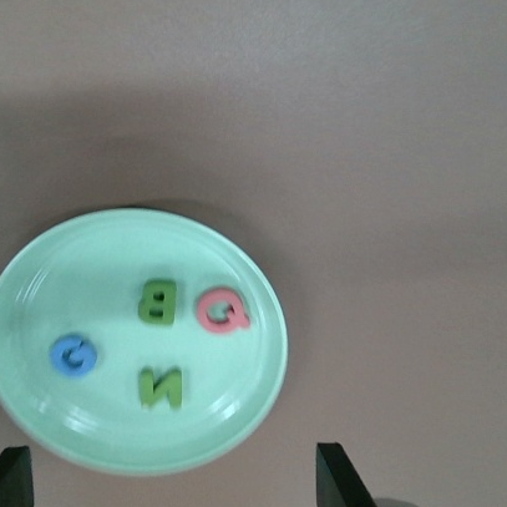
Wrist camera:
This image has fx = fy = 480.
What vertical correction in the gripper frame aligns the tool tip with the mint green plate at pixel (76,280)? up by 39 millimetres
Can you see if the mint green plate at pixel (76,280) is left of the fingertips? yes
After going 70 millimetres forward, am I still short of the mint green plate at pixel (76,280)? yes
